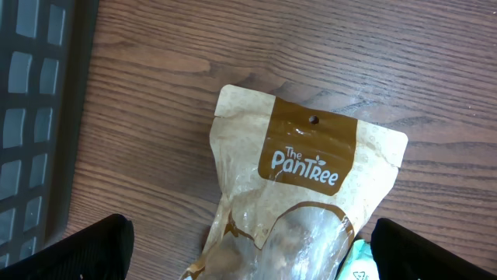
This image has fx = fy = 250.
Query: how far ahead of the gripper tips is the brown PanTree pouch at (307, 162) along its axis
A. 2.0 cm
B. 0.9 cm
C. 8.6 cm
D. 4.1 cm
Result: C
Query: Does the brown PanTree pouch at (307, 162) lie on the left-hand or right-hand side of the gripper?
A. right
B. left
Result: A
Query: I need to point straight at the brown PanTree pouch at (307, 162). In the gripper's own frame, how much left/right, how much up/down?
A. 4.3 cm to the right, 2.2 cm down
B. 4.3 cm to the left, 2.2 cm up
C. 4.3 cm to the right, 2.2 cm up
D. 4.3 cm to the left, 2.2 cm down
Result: A
